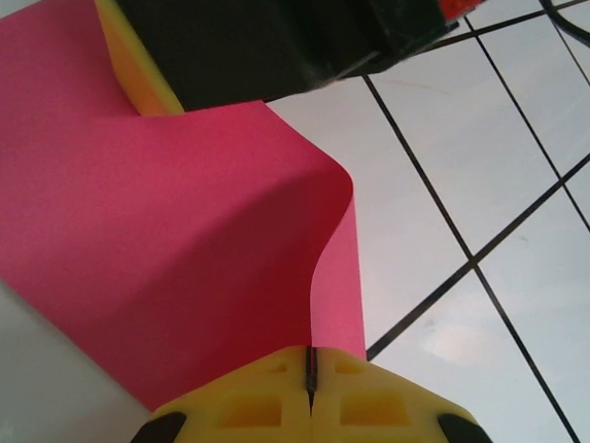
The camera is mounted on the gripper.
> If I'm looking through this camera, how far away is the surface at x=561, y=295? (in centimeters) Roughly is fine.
The surface at x=561, y=295 sits about 20 cm away.
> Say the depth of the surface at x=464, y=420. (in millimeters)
Its depth is about 62 mm.
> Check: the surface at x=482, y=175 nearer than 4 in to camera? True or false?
false
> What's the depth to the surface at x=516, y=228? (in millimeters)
199 mm.
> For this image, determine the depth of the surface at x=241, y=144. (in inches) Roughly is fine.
I'd estimate 6 in.
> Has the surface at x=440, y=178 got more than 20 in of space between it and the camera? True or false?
false
